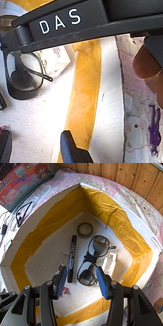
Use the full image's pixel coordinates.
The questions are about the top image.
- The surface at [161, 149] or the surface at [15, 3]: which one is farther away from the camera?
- That's the surface at [161, 149].
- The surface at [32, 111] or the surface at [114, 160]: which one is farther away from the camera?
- That's the surface at [32, 111].
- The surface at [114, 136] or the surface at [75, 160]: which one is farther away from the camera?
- That's the surface at [114, 136].
